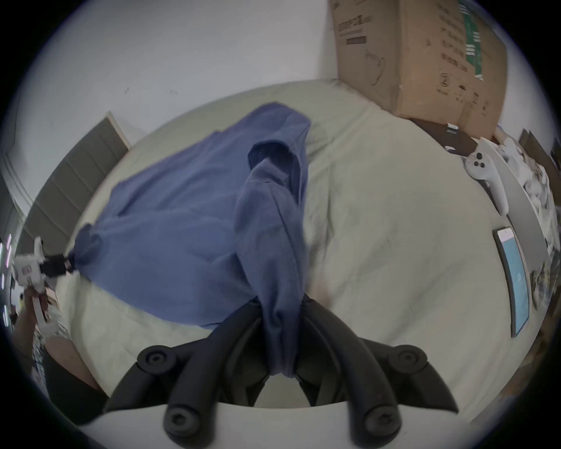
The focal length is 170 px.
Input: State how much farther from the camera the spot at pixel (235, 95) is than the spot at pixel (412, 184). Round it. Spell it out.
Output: Forty-six centimetres
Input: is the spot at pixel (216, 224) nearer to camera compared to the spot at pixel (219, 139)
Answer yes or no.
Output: Yes
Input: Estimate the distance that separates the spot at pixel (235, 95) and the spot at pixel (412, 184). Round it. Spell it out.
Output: Eighty-three centimetres
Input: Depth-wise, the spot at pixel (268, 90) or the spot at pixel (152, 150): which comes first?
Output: The spot at pixel (152, 150)
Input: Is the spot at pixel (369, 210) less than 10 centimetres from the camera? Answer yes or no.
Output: No
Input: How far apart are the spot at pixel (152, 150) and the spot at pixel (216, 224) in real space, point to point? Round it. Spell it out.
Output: Fifty-five centimetres
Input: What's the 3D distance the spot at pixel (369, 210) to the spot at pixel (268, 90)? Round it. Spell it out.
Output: Seventy-one centimetres
